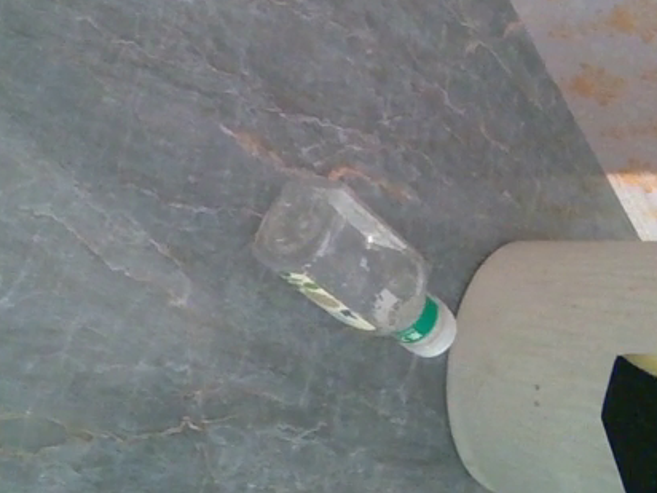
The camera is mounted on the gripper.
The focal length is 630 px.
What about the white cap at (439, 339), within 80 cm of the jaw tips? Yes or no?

Yes

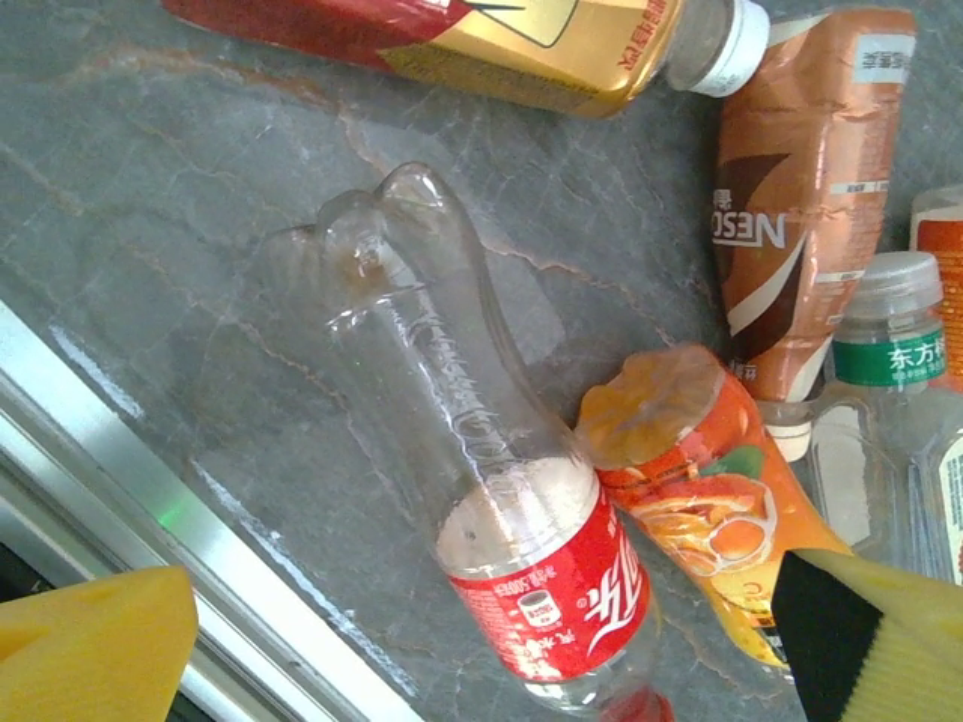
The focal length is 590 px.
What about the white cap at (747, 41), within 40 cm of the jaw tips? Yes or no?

Yes

